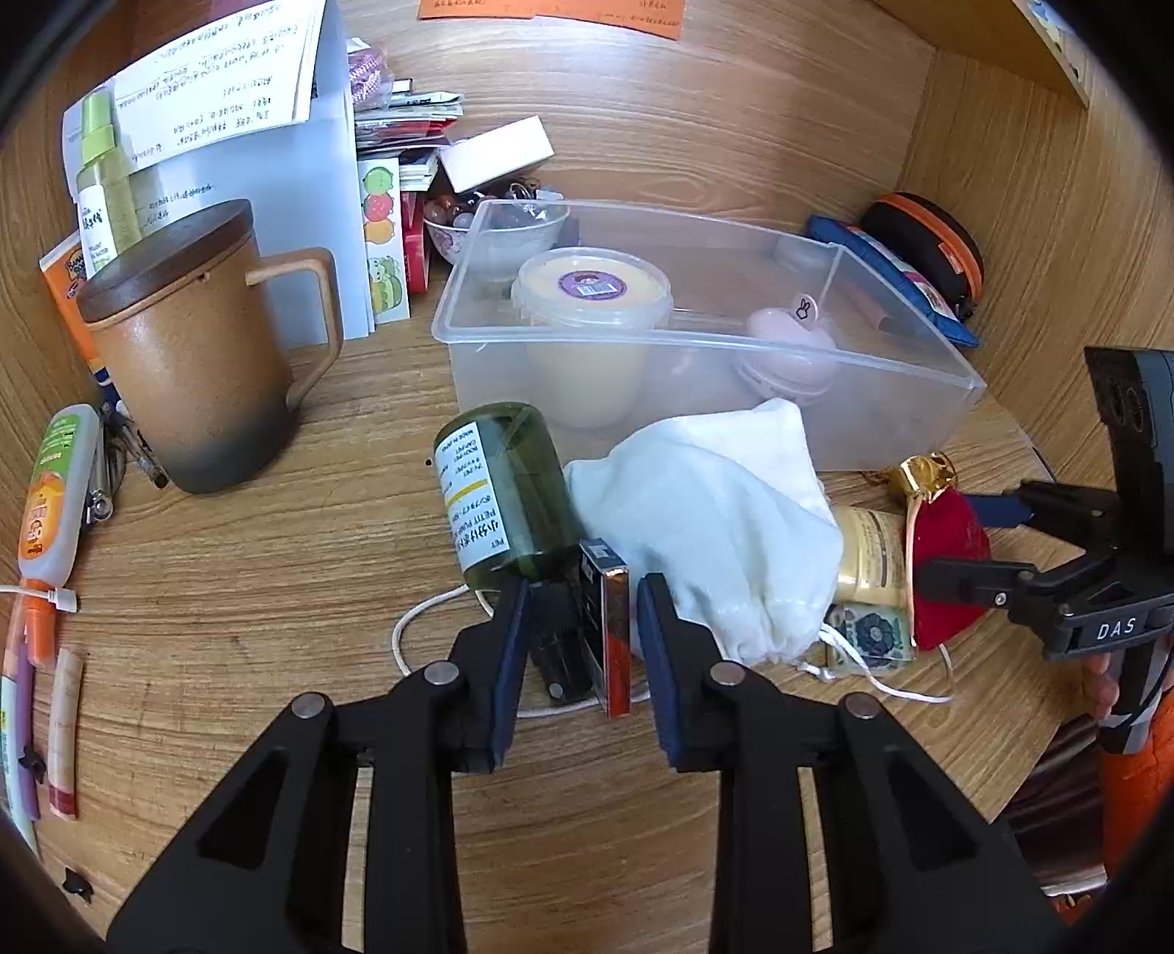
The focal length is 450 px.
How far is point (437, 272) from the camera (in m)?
0.31
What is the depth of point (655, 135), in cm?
30.9
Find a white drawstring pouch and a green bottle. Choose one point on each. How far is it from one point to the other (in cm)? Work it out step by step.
White drawstring pouch: at (711, 501), depth ≈ 13.1 cm
Green bottle: at (511, 514), depth ≈ 12.7 cm
Difference across the image ≈ 5.9 cm
Depth difference = 13.1 − 12.7 = 0.4 cm
Total distance = √(difference across the image² + depth difference²) = √(5.9² + 0.4²) = 5.9 cm
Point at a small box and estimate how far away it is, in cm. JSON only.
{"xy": [601, 568], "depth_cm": 10.8}
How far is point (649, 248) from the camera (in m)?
0.27
